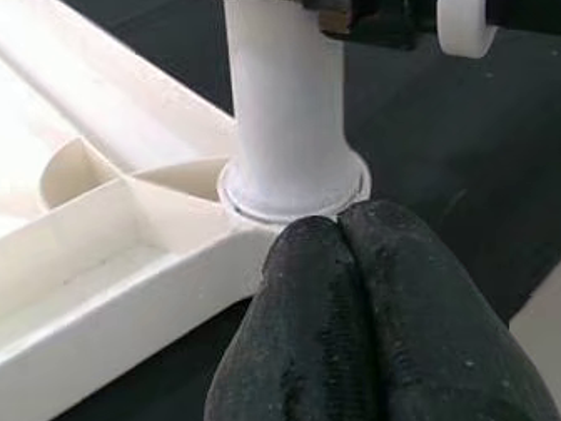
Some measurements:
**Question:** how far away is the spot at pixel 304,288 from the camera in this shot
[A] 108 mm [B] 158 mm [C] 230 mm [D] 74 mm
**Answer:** D

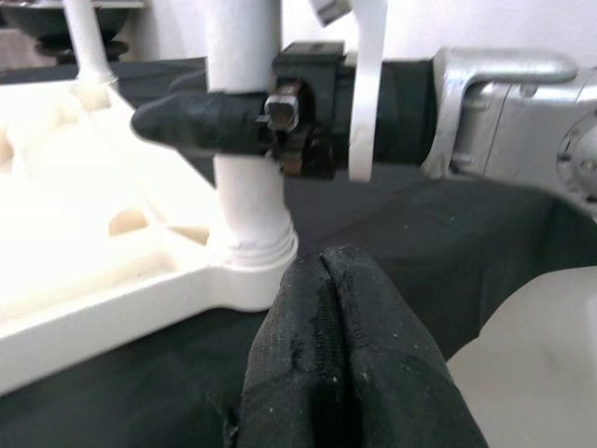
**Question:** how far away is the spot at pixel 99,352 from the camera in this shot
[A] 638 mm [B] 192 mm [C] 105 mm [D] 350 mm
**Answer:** B

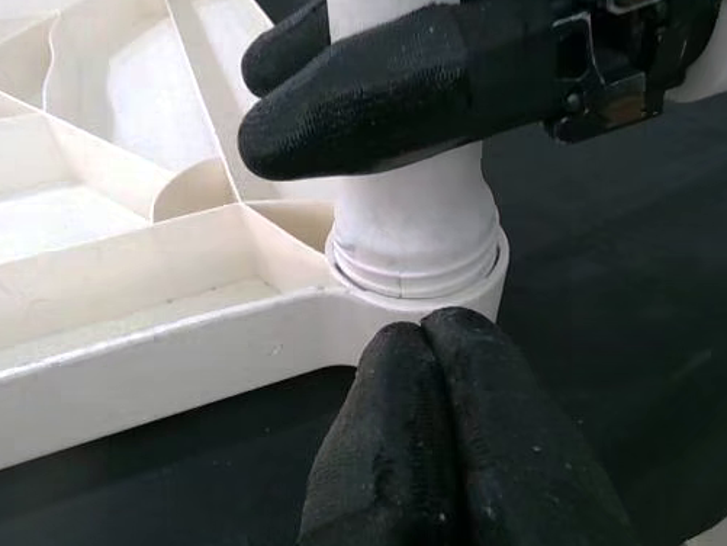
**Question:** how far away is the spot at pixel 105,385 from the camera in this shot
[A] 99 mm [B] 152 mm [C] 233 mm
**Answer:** B

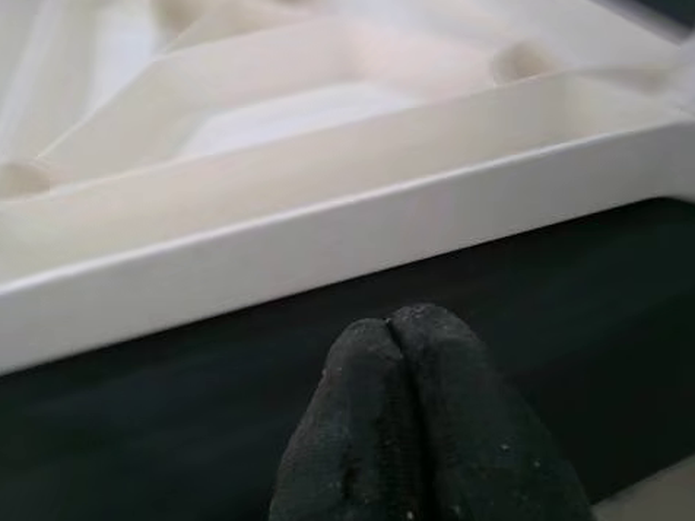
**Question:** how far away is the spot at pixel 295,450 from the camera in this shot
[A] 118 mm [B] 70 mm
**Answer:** B

